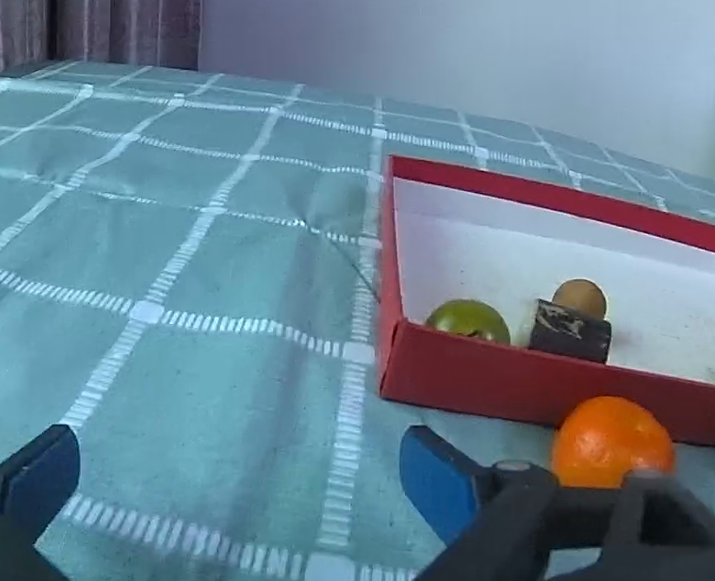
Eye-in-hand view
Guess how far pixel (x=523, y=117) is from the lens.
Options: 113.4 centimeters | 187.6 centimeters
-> 113.4 centimeters
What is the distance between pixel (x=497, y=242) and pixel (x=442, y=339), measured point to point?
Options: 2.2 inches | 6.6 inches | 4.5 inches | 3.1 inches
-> 6.6 inches
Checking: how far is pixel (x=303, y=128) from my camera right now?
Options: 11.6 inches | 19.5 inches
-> 19.5 inches
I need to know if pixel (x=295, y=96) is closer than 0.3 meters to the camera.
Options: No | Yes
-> No
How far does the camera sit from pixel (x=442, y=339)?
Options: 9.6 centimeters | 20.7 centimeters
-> 20.7 centimeters
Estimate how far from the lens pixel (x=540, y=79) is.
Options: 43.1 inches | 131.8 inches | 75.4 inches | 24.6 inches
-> 43.1 inches
